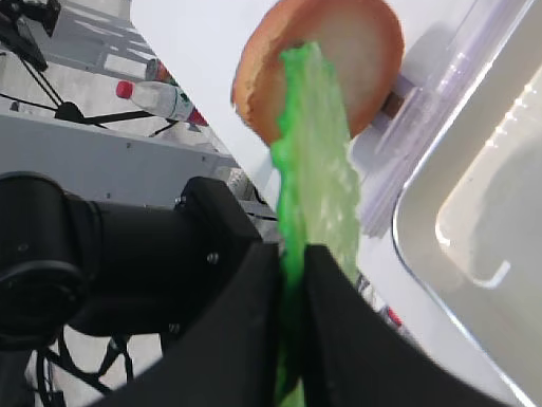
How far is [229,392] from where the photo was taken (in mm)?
64

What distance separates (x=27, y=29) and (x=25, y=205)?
798 millimetres

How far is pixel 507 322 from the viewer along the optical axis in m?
0.24

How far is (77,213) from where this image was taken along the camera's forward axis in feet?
1.17

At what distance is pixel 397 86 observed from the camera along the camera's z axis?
0.955ft

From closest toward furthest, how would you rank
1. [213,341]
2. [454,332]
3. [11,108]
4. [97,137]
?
1. [213,341]
2. [454,332]
3. [11,108]
4. [97,137]

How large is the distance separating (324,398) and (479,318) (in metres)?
0.19

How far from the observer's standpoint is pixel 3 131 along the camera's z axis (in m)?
0.70

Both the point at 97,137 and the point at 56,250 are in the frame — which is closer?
the point at 56,250

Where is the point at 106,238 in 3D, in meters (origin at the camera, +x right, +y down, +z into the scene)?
(-0.110, 0.023, 0.353)

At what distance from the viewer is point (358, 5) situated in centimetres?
24.7

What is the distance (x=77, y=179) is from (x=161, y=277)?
50.0 cm

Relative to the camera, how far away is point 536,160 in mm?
233

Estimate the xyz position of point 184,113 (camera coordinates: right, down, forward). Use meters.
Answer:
(-0.169, -0.175, 1.004)

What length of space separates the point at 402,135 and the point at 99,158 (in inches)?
24.87

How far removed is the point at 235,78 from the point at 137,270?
17.2cm

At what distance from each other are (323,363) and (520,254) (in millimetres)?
195

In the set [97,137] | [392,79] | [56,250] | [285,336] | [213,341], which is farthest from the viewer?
[97,137]

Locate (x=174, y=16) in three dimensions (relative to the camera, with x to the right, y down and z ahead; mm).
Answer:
(-96, -187, 510)

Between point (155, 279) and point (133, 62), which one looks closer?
point (155, 279)

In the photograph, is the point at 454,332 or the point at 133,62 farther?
the point at 133,62

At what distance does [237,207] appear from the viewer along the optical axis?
1.354 feet

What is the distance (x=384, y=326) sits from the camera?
0.08m
